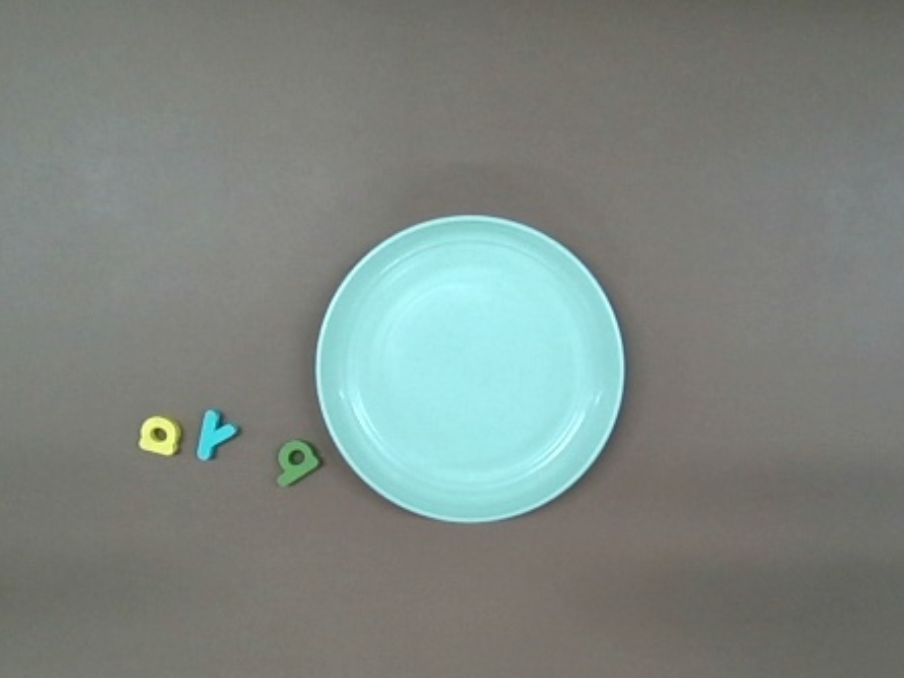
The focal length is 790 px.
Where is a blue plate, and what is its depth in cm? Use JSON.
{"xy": [468, 346], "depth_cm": 52.4}
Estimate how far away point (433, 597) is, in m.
0.558
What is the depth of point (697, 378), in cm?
52.8
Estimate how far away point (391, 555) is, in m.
0.554
